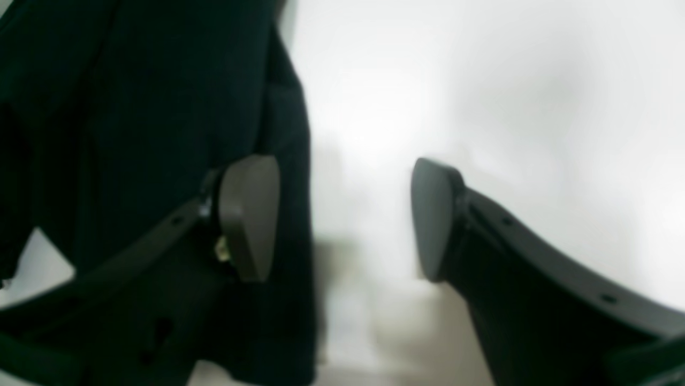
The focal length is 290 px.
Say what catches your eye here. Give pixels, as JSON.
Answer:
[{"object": "T-shirt", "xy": [134, 108]}]

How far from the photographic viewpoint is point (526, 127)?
5.27 inches

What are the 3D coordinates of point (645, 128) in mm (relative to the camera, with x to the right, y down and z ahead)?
(130, -28, 124)

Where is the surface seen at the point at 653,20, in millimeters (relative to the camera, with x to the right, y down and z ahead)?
(135, -75, 124)

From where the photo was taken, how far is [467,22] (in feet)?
0.459

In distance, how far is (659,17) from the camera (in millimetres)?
124

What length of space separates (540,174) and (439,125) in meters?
0.050

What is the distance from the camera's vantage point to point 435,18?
142 mm

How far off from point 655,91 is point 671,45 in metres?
0.021

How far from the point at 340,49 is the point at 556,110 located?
0.106m

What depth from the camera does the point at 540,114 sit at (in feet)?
0.436

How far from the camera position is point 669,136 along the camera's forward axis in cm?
12.3

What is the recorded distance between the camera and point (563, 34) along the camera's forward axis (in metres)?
0.133

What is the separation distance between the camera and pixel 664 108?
0.123 m
